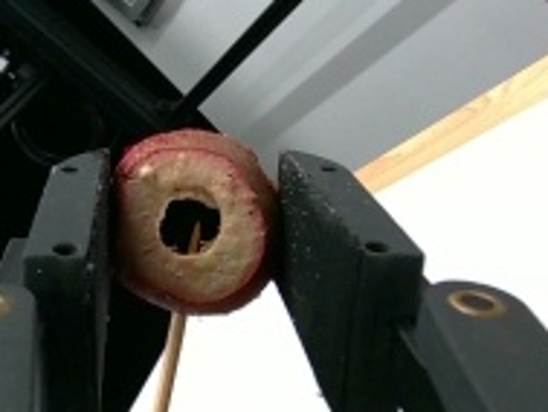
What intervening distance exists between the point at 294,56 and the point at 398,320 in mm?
1696

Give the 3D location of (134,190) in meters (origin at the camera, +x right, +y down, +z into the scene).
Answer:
(-0.021, -0.002, 0.095)

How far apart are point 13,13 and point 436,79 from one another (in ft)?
3.482

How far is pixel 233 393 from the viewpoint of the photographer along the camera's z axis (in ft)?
1.384

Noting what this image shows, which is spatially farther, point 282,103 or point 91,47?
point 282,103

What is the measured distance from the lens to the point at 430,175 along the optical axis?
0.416m

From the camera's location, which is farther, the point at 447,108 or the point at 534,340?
the point at 447,108

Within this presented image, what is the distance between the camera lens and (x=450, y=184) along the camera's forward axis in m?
0.387

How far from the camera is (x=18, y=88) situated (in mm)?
1556

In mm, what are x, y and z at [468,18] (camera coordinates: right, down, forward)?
(423, -420, 1494)

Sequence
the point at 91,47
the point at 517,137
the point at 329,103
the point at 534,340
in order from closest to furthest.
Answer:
1. the point at 534,340
2. the point at 517,137
3. the point at 91,47
4. the point at 329,103

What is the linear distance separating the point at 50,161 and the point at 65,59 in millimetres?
265

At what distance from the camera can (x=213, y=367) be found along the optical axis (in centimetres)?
48.2

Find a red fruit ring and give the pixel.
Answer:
(195,221)

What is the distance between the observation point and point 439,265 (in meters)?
0.336

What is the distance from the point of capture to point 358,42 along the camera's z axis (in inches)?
64.03

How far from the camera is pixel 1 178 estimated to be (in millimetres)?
1460

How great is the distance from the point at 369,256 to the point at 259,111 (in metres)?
1.832
